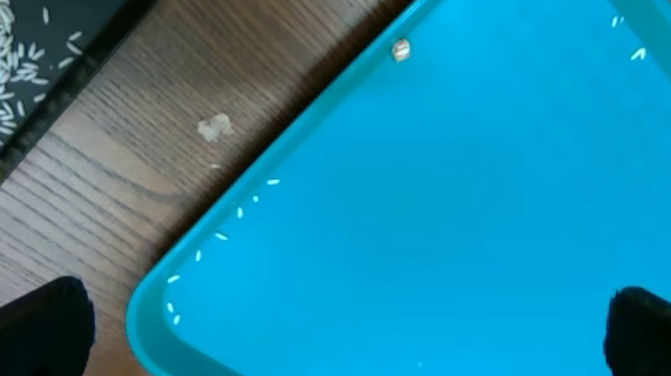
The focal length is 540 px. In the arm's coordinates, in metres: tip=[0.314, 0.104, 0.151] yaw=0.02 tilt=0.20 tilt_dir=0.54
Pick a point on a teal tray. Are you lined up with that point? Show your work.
Teal tray: pixel (518, 172)
Where the gripper would land: (289, 68)
Error right in the image ~ 0.116 m
Error up in the image ~ -0.059 m
Image right, in the arm's axes = (cos(yaw), sin(yaw)) = (cos(0.02), sin(0.02)) = (1.000, 0.020)
Image up, in the arm's axes = (-sin(yaw), cos(yaw)) = (-0.020, 1.000)
Move = error right * image right + error up * image up = 0.116 * (1.000, 0.020) + (-0.059) * (-0.020, 1.000) = (0.117, -0.057) m
New position = tip + move = (0.314, 0.104) + (0.117, -0.057) = (0.431, 0.047) m
Distance to move = sqrt(0.117**2 + (-0.057)**2) = 0.130 m
Lined up (within 0.02 m)? 0.130 >= 0.02, so no
